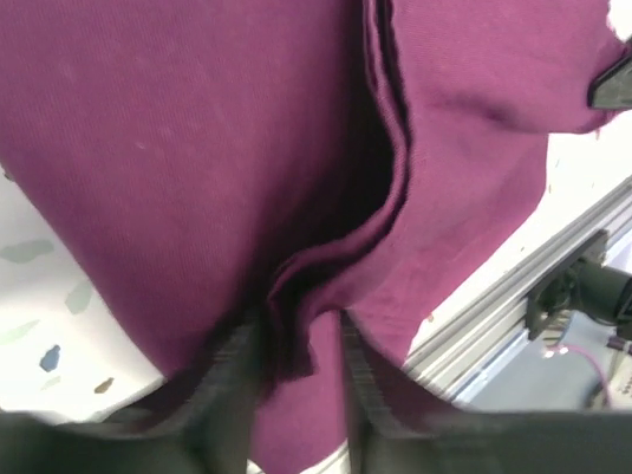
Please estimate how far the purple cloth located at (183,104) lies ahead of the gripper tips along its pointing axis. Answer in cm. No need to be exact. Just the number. 2
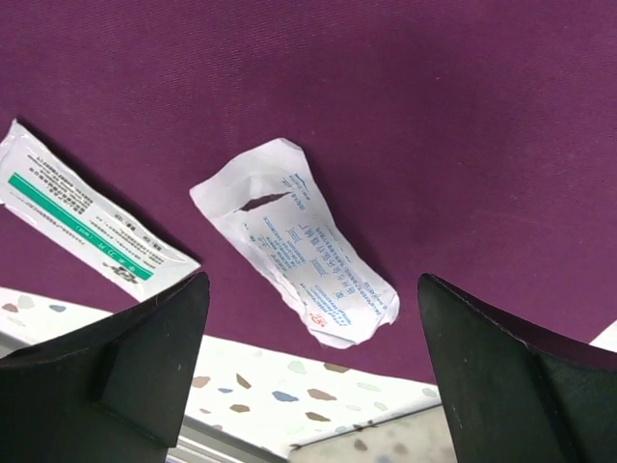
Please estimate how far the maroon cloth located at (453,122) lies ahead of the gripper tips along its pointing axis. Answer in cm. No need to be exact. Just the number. 3
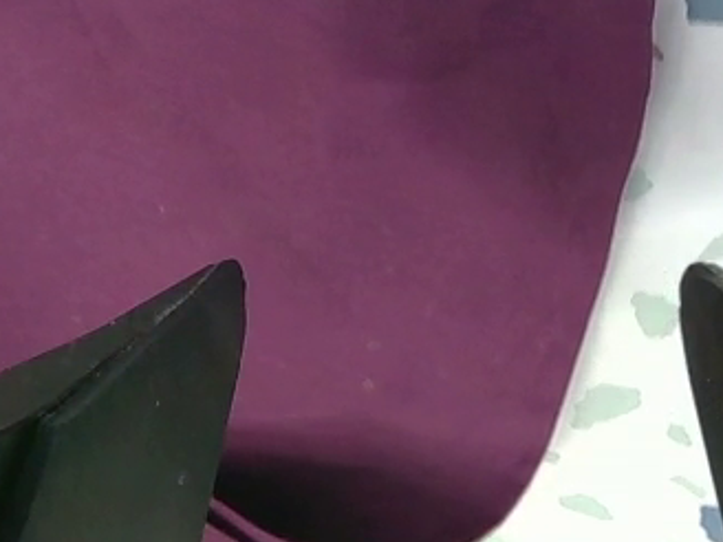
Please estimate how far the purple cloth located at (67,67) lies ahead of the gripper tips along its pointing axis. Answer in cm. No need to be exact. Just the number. 6
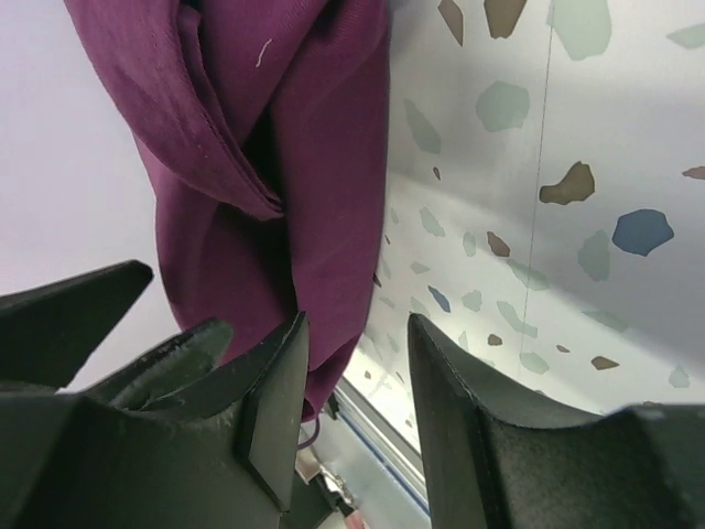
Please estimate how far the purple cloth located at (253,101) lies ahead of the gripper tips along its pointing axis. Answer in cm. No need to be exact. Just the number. 3
